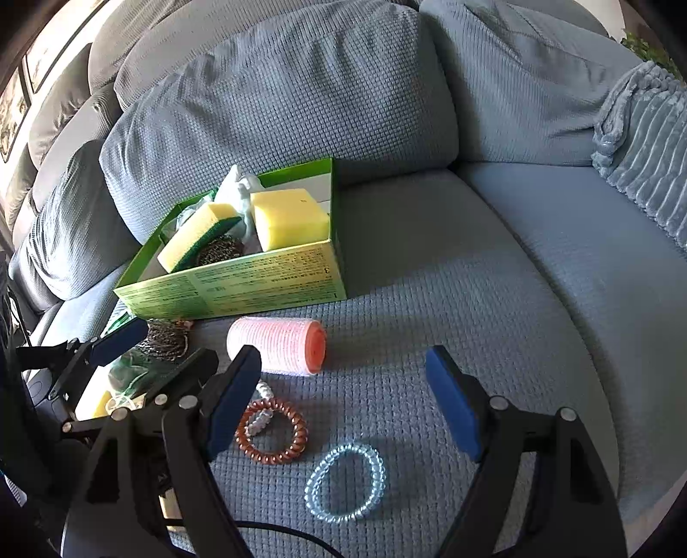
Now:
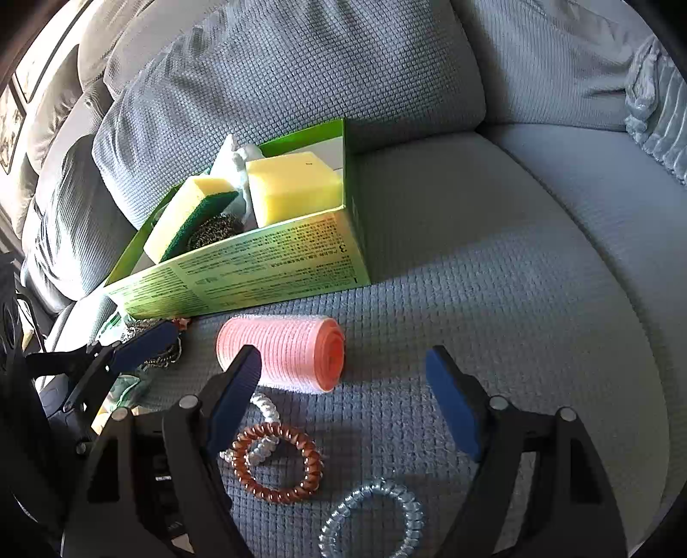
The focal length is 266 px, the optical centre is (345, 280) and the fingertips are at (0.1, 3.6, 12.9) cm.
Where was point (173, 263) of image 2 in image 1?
[189, 273]
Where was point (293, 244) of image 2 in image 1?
[290, 265]
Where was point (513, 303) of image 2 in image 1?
[458, 315]
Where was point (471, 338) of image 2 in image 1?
[421, 340]
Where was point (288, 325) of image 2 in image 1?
[283, 326]
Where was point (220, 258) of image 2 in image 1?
[231, 272]
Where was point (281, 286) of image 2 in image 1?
[277, 297]
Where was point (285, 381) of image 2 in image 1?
[280, 367]
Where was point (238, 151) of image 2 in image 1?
[243, 181]
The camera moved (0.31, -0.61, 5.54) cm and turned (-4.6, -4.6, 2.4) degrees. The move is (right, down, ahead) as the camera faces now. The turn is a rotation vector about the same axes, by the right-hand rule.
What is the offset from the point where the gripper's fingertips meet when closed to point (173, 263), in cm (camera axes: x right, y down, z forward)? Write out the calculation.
In image 1: (189, 273)
Lens distortion: too large to triangulate
Estimated depth ≈ 16.6 cm
Right of the camera ≈ -12.7 cm
Down from the camera ≈ -1.3 cm
From the fingertips = (right, down, depth) − fingertips = (-12.7, -1.3, 16.6) − (0.1, 3.6, 12.9) = (-12.8, -4.9, 3.7) cm
If I closed now, would that point be between the fingertips? no
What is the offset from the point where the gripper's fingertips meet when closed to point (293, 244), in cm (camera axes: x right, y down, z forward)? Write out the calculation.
In image 1: (290, 265)
Lens distortion: small
With the camera's turn undone = (290, 265) rotated by (4.6, 4.6, -2.4) degrees = (311, 246)
Parallax in x = 311 − 293 = 18 px
Pixels from centre = 311 − 345 = -34 px
Depth = (focal length × move right − pixels from centre × move ahead) / parallax = (266 × 0.31 − (-34) × 5.54) / 18 = (82.46 − (-188.36)) / 18 = 270.82 / 18 = 15.0 cm
Right of the camera = (x − centre x) × depth / focal length = (293 − 345) × 15.0 / 266 = -2.9 cm
Down from the camera = (y − centre y) × depth / focal length = (244 − 280) × 15.0 / 266 = -2.0 cm
From the fingertips = (right, down, depth) − fingertips = (-2.9, -2.0, 15.0) − (0.1, 3.6, 12.9) = (-3.0, -5.6, 2.1) cm
If I closed now, would that point be between the fingertips? no
